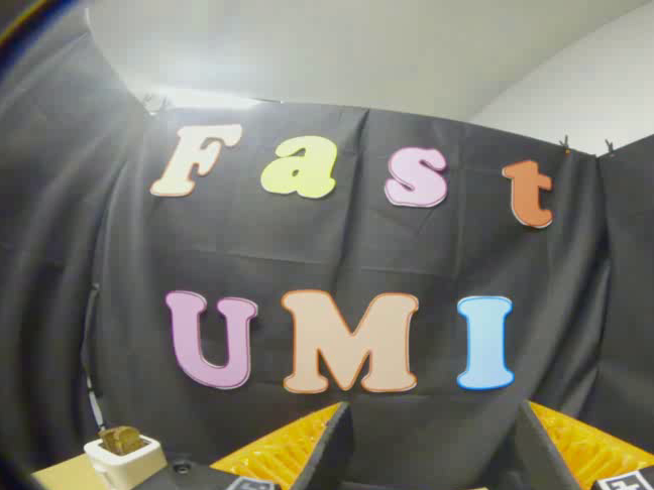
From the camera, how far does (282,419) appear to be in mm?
791

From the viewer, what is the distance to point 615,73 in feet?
2.563

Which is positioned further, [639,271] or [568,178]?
[568,178]

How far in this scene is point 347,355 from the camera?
793 mm

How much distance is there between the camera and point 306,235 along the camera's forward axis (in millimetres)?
928

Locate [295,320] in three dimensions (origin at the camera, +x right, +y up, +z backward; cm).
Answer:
(-9.0, -21.9, -85.1)

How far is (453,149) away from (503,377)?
79.5cm

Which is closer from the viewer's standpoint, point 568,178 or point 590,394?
point 590,394

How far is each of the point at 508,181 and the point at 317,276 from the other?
653mm

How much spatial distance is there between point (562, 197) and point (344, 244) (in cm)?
70.0

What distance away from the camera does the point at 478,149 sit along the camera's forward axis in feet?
3.103

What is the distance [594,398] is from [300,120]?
138.1cm

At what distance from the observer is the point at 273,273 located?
0.905 meters

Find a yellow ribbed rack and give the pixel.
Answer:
(595, 453)

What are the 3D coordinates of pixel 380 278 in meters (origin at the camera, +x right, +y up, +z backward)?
(0.137, -0.099, -0.841)

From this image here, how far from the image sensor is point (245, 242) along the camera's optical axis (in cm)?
96.0

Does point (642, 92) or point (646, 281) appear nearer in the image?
point (646, 281)

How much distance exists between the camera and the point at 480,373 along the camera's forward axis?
70.4 centimetres
